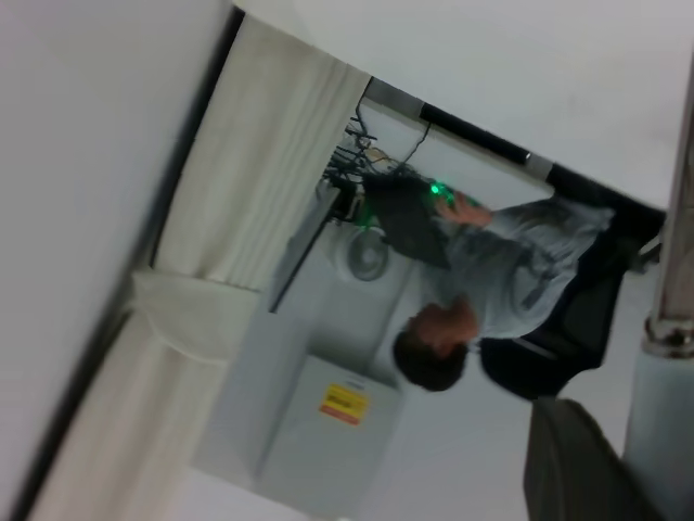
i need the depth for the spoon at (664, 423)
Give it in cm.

11.3

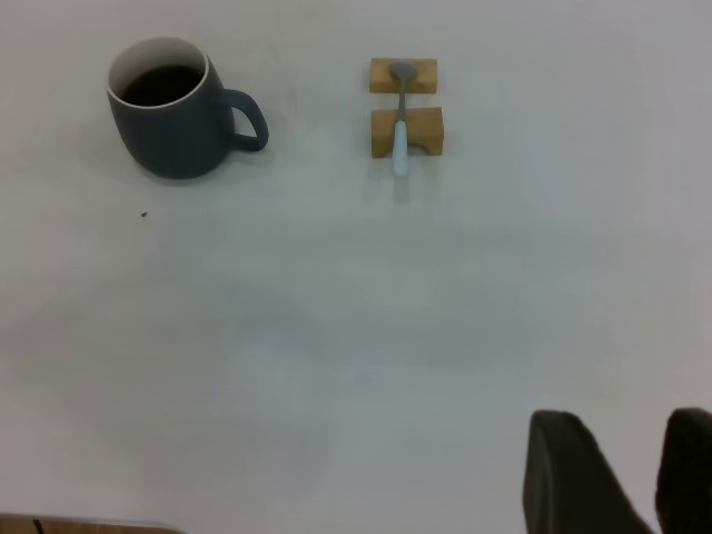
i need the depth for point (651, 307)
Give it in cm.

51.0

